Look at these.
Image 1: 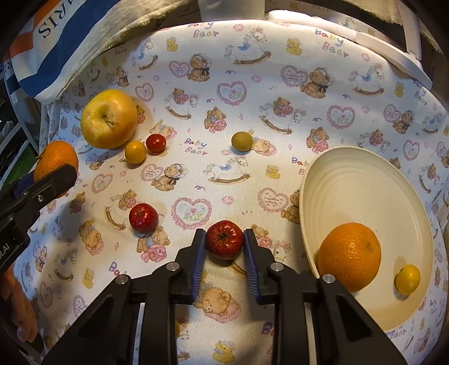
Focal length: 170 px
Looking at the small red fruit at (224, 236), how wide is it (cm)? 3
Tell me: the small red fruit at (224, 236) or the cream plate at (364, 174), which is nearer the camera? small red fruit
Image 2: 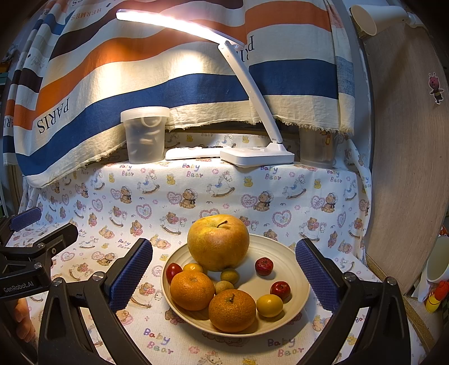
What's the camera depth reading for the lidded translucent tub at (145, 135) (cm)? 29
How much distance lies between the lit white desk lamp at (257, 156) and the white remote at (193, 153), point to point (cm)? 13
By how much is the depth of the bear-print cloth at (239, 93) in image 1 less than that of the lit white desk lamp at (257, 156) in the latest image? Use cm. 9
